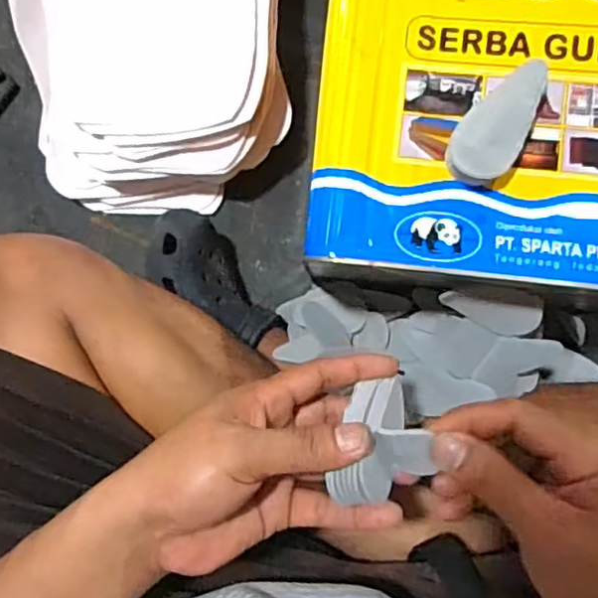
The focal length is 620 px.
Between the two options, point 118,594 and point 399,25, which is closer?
point 118,594

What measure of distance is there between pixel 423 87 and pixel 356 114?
42 millimetres

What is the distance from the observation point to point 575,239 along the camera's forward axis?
352 mm

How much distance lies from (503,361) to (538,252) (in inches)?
4.02

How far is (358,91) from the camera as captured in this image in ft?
1.192

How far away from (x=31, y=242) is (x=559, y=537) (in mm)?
339

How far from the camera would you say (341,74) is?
0.365 metres

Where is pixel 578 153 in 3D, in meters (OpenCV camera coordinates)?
(0.156, -0.083, 0.361)

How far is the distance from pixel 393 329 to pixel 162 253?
7.52 inches

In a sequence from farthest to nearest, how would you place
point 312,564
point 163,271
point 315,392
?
point 163,271
point 312,564
point 315,392

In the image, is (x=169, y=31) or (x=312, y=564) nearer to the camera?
(x=312, y=564)

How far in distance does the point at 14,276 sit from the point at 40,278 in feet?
0.050

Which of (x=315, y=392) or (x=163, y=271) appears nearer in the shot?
(x=315, y=392)

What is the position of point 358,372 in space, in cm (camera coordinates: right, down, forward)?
(3.3, 4.2, 36.3)

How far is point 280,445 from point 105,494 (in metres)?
0.090

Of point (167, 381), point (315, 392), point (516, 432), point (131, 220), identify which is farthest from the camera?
point (131, 220)

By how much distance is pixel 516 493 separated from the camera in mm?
291

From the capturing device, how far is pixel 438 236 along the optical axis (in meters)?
0.355

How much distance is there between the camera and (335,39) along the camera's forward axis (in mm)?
370

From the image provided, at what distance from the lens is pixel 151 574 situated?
318mm

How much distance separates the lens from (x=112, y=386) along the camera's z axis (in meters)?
0.380

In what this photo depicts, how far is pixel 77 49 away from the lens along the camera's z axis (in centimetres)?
53.0

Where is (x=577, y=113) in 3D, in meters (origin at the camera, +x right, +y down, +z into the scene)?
(0.157, -0.106, 0.363)
